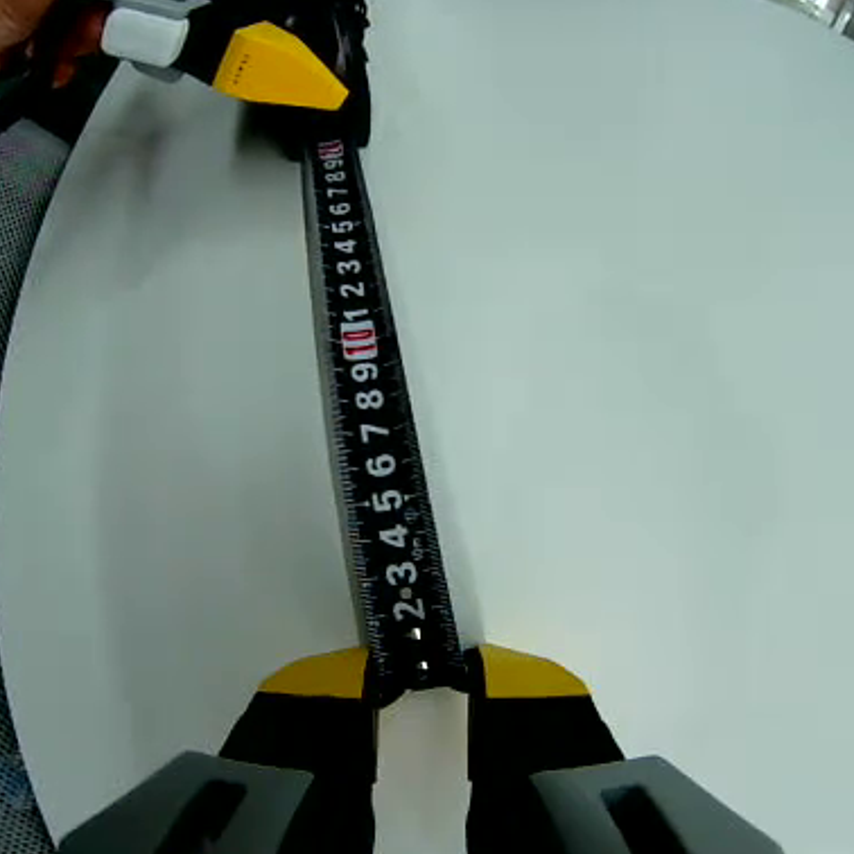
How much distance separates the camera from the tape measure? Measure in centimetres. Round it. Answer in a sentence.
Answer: Along the camera's viewing axis, the tape measure is 12 cm out.
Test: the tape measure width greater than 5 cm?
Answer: no
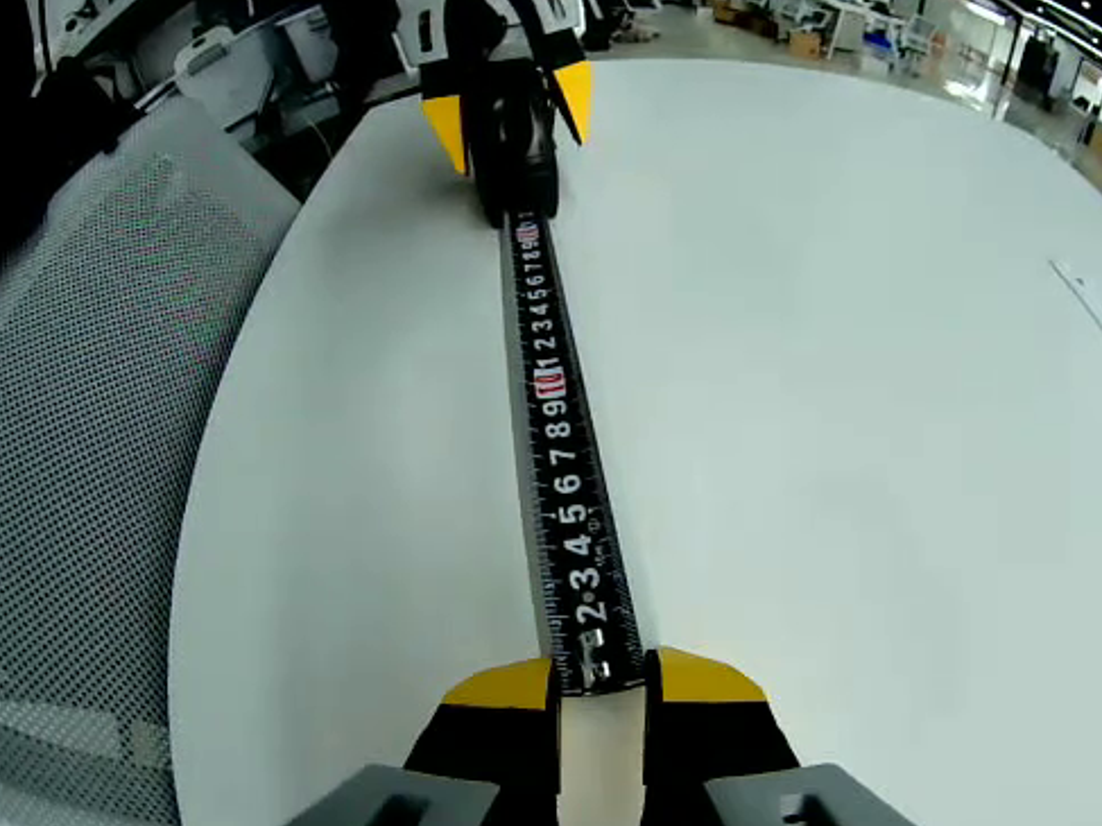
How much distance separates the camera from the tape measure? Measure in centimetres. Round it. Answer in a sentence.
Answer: Along the camera's viewing axis, the tape measure is 12 cm out.
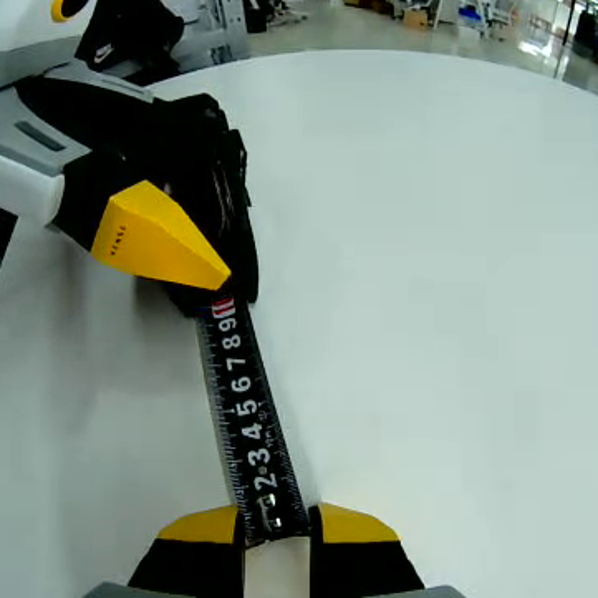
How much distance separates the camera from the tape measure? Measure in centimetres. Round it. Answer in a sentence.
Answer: Along the camera's viewing axis, the tape measure is 11 cm out.
